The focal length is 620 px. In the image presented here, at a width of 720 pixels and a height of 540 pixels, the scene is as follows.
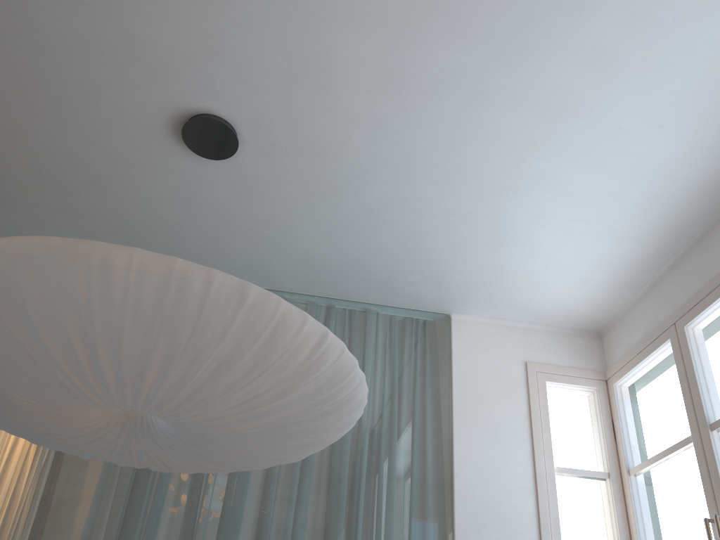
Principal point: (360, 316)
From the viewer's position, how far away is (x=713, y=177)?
8.78 ft

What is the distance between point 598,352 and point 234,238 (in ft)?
7.43

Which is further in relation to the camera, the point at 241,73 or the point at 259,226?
the point at 259,226

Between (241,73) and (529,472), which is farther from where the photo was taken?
(529,472)

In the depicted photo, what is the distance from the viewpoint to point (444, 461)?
3281 millimetres

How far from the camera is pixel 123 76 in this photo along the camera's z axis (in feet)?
7.95

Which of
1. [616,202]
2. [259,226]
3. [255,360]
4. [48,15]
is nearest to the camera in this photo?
[255,360]

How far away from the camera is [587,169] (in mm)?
2682

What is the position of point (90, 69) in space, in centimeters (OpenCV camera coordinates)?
(-104, -96, 241)

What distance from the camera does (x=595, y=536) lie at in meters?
28.3

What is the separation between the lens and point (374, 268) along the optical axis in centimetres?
340

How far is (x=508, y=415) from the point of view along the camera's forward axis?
348 centimetres

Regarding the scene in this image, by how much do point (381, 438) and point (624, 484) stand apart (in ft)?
4.39

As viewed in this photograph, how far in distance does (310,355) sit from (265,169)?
141 centimetres

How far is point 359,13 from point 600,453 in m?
40.1

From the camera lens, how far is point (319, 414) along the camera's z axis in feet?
6.19

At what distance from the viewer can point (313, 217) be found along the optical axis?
10.1ft

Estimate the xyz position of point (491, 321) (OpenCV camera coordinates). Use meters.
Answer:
(0.80, 0.03, 3.78)

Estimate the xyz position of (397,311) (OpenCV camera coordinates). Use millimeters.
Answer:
(225, -29, 3714)

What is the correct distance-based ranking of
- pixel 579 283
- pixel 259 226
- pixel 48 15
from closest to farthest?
pixel 48 15 < pixel 259 226 < pixel 579 283

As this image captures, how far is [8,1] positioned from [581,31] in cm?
200

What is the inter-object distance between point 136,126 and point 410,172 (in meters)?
1.19

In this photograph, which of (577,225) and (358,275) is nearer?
(577,225)
